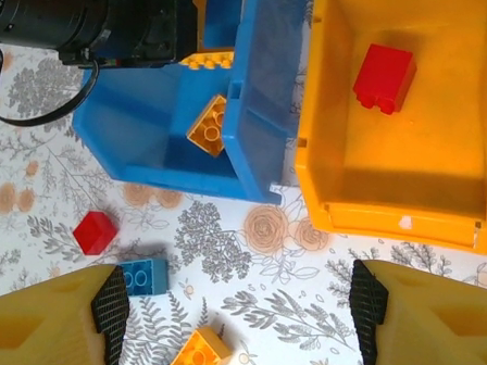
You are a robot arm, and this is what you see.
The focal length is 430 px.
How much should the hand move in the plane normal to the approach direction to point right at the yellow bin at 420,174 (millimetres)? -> The alignment correction needed for the yellow bin at 420,174 in the tool frame is 137 millimetres to the right and 95 millimetres down.
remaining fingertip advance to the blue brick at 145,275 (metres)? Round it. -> Approximately 0.22 metres.
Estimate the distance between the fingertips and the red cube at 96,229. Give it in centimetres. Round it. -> I estimate 36 centimetres.
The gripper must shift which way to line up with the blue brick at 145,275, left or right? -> Left, no doubt.
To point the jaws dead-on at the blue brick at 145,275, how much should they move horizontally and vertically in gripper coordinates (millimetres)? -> To line the gripper up with the blue brick at 145,275 in its own frame, it should move 80 millimetres to the left and 218 millimetres down.
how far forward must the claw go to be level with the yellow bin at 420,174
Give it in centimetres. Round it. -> Approx. 19 centimetres.
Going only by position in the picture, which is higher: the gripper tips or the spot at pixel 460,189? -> The spot at pixel 460,189 is higher in the picture.
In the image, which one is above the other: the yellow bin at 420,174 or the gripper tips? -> In the image, the yellow bin at 420,174 is above the gripper tips.
